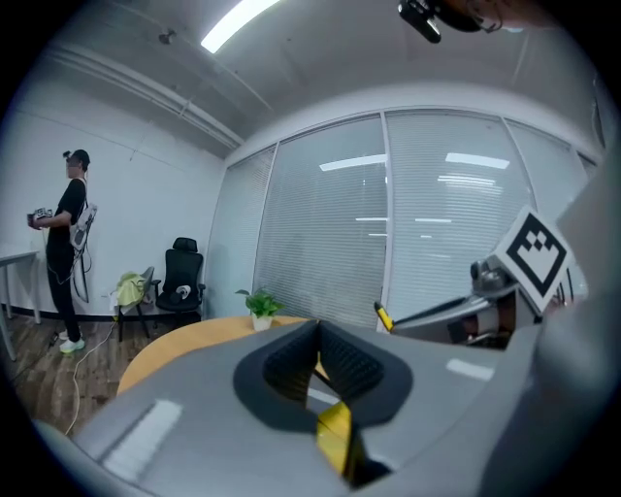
Calculate the distance from the point at (313, 234) to the point at (199, 267). Use mm. A rough figure will do. Number only. 1706
Is the camera more than 300 mm away from the point at (277, 305)? True or false? true
Find the depth of the point at (306, 201). Use mm. A rough figure will do. Number only. 1122
How do the point at (304, 198) and the point at (199, 267) compare, which is closer to the camera? point at (304, 198)
what depth is the point at (357, 177) at
Use mm. A rough figure will do. Number only. 948
